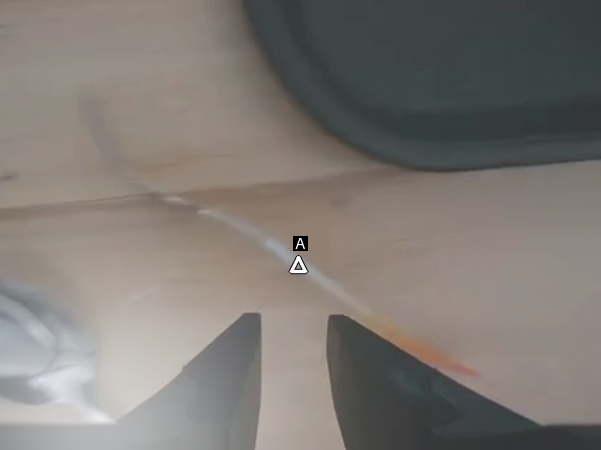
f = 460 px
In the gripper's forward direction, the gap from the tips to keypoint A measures 2.5 in.
